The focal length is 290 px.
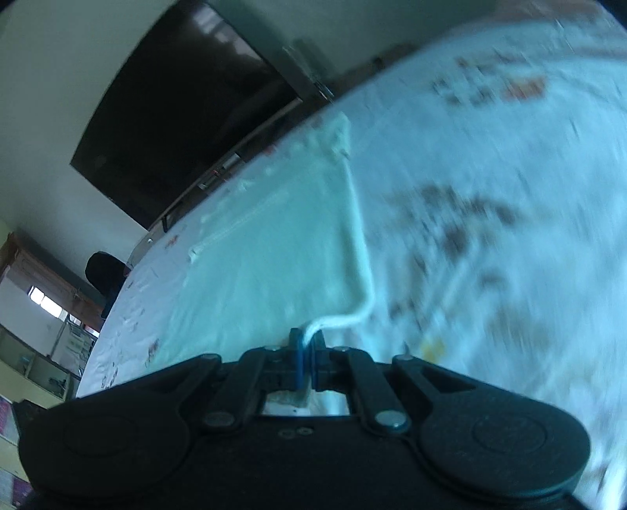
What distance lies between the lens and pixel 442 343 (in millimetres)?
171

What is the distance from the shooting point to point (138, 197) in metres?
1.427

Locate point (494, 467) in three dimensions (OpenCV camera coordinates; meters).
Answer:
(0.034, 0.037, 0.035)

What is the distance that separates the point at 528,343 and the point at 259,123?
4.041 feet

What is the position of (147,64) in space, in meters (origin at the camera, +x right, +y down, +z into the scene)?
(-0.675, -0.854, 0.870)

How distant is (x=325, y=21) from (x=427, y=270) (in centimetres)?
130.3

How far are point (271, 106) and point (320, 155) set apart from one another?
0.767 metres

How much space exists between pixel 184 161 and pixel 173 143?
0.114 meters

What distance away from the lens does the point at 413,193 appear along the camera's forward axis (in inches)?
10.94

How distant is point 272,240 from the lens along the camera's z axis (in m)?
0.398

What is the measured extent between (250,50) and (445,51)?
2.486ft

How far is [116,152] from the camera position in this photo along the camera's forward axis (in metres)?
1.193

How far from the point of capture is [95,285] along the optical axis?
7.718 ft

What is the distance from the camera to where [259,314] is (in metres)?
0.316

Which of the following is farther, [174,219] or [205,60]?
[174,219]

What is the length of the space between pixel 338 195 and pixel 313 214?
0.040 meters

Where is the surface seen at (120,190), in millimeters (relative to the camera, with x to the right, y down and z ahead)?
(-1076, -437, 1389)

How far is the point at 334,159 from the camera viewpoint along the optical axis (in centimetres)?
43.2

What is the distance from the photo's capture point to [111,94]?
37.34 inches

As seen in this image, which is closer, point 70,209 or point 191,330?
point 191,330

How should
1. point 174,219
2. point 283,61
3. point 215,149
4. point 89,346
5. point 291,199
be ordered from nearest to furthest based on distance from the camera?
point 291,199
point 283,61
point 215,149
point 174,219
point 89,346

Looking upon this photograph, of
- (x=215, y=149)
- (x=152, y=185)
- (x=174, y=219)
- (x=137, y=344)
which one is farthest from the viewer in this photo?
(x=174, y=219)
